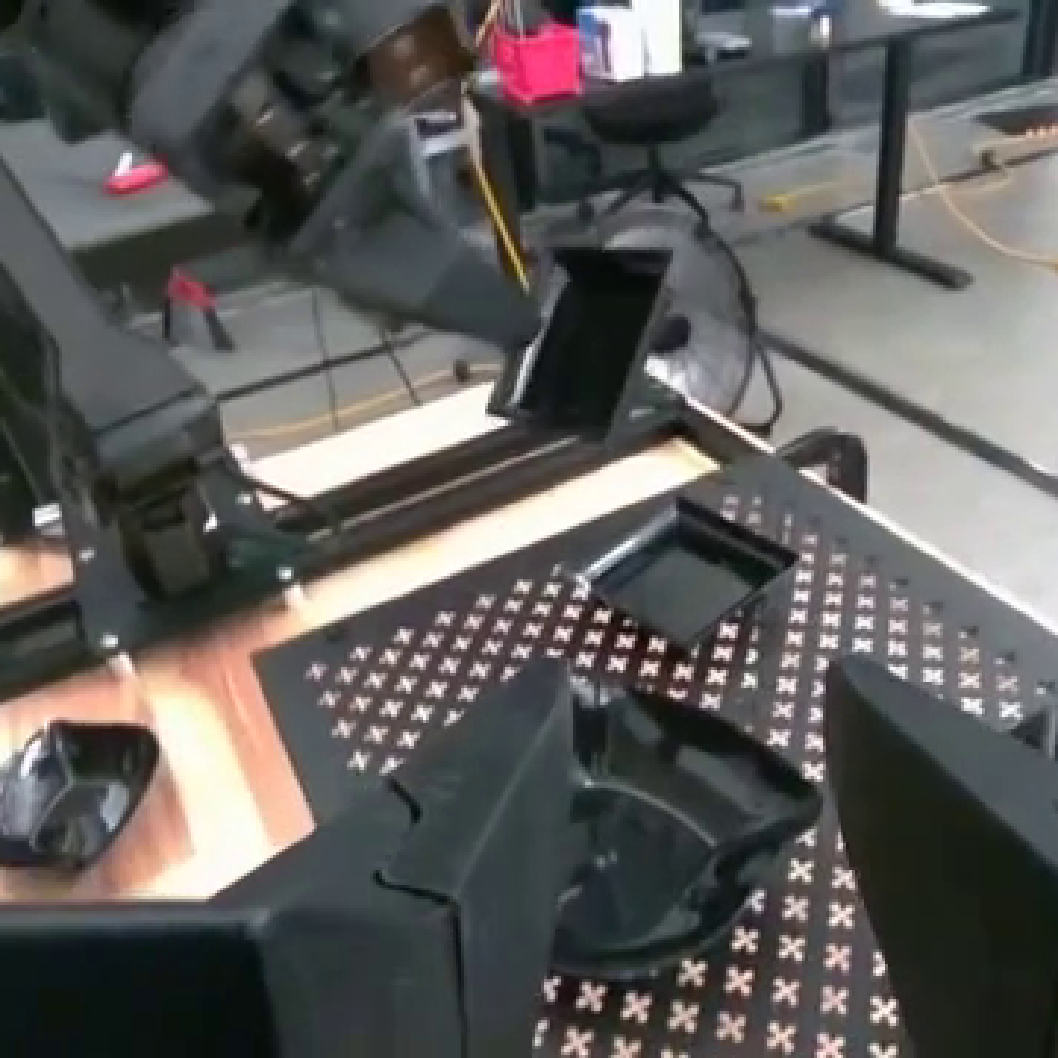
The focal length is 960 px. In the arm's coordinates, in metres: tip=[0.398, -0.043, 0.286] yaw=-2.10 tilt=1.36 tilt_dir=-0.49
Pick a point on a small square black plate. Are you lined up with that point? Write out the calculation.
Small square black plate: at (697, 568)
Spot straight below the gripper: below the picture
Error right in the picture ≈ -0.002 m
Error up in the picture ≈ 0.213 m
Picture right, in the arm's axes = (cos(yaw), sin(yaw)) = (cos(-2.10), sin(-2.10)) = (-0.505, -0.863)
Picture up, in the arm's axes = (-sin(yaw), cos(yaw)) = (0.863, -0.505)
Move = error right · picture right + error up · picture up = -0.002 · (-0.505, -0.863) + 0.213 · (0.863, -0.505) = (0.185, -0.106) m
New position = tip + move = (0.398, -0.043) + (0.185, -0.106) = (0.583, -0.149) m
Length of the move = √(0.185² + (-0.106)²) = 0.213 m
Lined up (within 0.02 m)? 0.213 ≥ 0.02, so no
